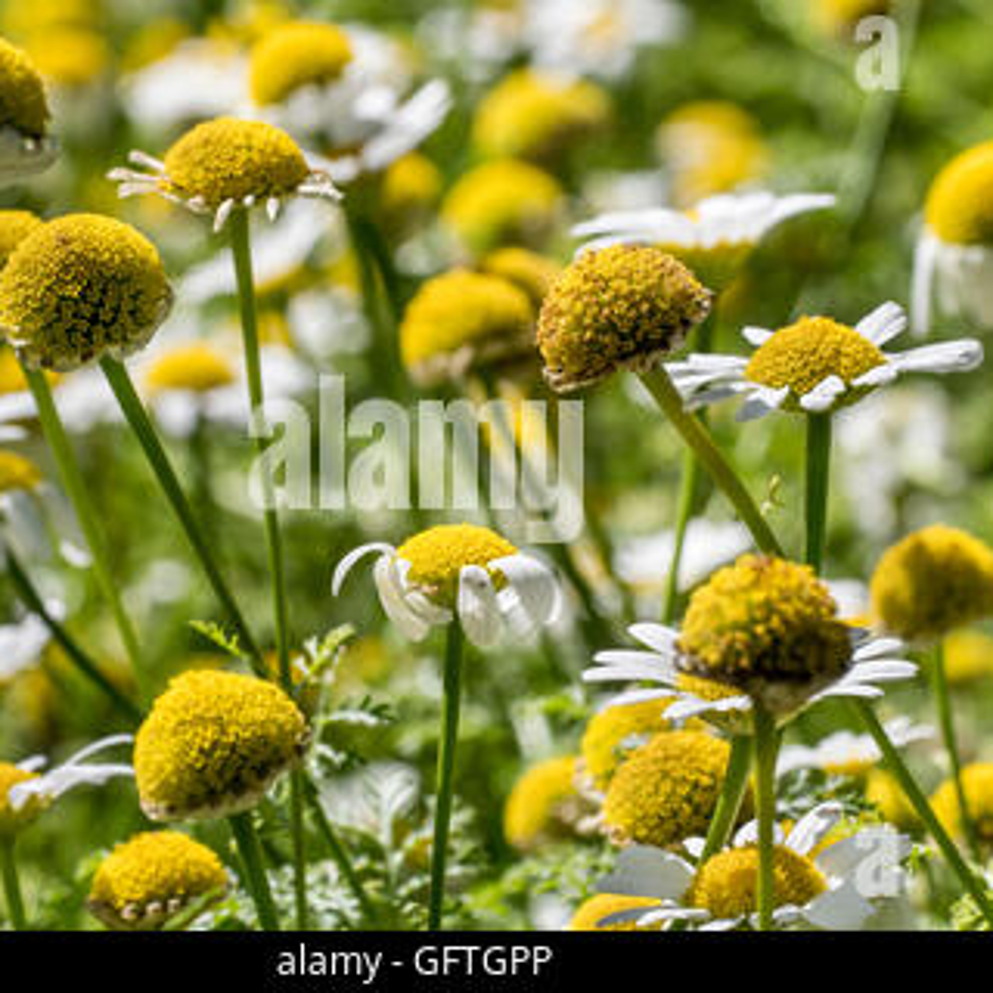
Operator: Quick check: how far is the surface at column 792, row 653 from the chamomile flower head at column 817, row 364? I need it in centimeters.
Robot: Roughly 3.1 cm in a straight line.
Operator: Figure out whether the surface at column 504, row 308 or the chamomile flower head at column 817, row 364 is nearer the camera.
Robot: The chamomile flower head at column 817, row 364.
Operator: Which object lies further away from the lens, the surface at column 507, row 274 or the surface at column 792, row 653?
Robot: The surface at column 507, row 274, I'd say.
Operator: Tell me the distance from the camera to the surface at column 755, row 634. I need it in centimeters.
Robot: I'd estimate 17.6 cm.
